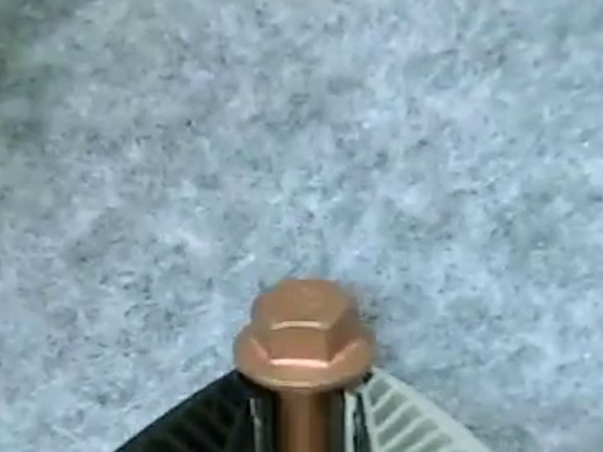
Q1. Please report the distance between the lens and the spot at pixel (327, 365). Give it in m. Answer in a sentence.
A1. The spot at pixel (327, 365) has a depth from the camera of 0.105 meters.

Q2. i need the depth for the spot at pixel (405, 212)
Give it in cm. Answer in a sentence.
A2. Seen from the camera, the spot at pixel (405, 212) lies at a depth of 10.9 centimeters.

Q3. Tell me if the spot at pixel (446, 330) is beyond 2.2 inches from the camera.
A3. Yes

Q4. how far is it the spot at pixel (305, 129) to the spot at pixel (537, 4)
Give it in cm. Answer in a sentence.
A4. The Euclidean distance from the spot at pixel (305, 129) to the spot at pixel (537, 4) measures 3.5 centimeters.

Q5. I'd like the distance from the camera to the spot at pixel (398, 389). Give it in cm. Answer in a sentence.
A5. The spot at pixel (398, 389) lies at roughly 10.8 centimeters from the camera.

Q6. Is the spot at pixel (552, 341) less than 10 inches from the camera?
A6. Yes

